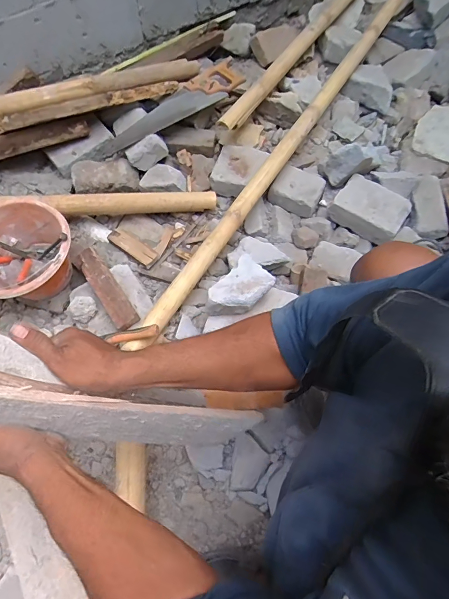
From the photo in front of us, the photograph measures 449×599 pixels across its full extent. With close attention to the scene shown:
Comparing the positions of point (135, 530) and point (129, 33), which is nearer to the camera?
point (135, 530)

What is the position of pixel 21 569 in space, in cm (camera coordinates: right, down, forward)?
(-33.4, 44.4, 60.0)

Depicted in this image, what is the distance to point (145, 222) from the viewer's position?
3.581 feet

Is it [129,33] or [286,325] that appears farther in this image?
[129,33]

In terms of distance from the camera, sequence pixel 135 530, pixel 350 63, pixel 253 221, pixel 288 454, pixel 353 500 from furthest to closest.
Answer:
1. pixel 350 63
2. pixel 253 221
3. pixel 288 454
4. pixel 135 530
5. pixel 353 500

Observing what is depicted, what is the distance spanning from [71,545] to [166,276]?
71.7 cm

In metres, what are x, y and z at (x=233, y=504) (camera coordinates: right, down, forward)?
(0.019, 0.423, 0.754)

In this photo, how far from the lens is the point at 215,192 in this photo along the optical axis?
1.10 metres

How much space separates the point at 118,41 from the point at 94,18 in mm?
96

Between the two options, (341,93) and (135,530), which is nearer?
(135,530)

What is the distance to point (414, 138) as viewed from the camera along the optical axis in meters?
1.15

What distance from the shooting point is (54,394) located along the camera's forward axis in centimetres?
42.1

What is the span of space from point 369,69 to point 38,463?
148.8 cm

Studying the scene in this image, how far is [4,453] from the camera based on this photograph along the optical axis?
1.373 feet

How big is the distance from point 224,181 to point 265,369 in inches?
30.72

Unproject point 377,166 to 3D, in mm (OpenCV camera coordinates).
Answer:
(471, -408, 1118)

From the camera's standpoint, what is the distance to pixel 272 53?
1291mm

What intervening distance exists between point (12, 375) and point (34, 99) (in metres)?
0.95

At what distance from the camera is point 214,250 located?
3.119ft

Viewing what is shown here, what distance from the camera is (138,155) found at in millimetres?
1083

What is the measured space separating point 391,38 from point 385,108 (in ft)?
1.33

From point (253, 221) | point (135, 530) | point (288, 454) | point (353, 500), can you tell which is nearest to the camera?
point (353, 500)

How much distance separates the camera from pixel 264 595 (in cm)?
31.9
